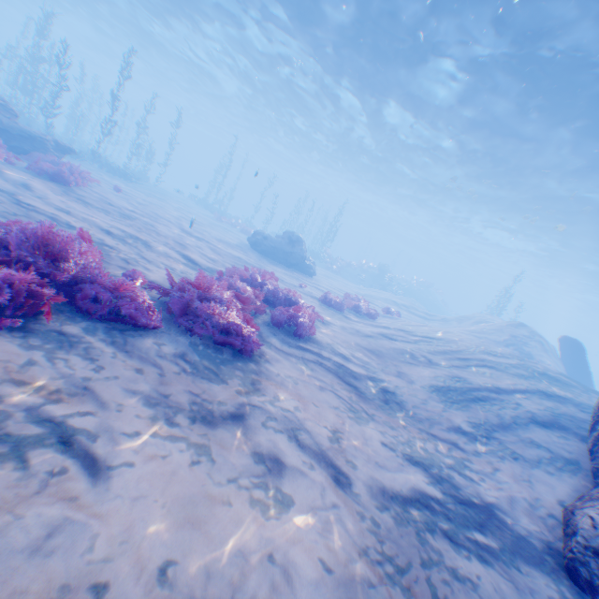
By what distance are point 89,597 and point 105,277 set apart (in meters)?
3.83

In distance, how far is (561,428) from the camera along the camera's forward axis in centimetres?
588

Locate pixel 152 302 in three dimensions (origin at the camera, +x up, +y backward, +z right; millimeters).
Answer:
(-48, -4383, -2157)

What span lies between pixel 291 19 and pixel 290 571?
23214 mm

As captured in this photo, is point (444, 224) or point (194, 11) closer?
point (194, 11)

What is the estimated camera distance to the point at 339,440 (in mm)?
4023

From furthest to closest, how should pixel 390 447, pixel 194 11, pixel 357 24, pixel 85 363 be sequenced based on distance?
pixel 194 11, pixel 357 24, pixel 390 447, pixel 85 363

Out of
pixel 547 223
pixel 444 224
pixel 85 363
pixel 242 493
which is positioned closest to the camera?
pixel 242 493

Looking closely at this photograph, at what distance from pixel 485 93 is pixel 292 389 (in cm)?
1865

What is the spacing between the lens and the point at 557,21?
34.4 feet

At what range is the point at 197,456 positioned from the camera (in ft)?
9.00

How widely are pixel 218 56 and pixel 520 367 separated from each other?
105ft

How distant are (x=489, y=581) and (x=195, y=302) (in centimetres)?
503

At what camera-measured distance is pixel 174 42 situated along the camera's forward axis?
91.1ft

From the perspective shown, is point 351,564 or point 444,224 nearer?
point 351,564

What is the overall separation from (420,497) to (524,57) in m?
17.1

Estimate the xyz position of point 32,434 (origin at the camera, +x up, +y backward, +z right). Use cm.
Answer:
(-101, -224, -200)

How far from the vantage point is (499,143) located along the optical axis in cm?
1878

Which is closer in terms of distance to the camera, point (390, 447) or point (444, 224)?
point (390, 447)

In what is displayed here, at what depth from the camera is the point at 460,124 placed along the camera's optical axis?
18.8 metres

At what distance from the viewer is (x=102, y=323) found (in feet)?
13.1

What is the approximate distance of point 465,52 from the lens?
1355 cm

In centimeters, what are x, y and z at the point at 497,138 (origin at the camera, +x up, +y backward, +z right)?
(987, -1842, 1218)
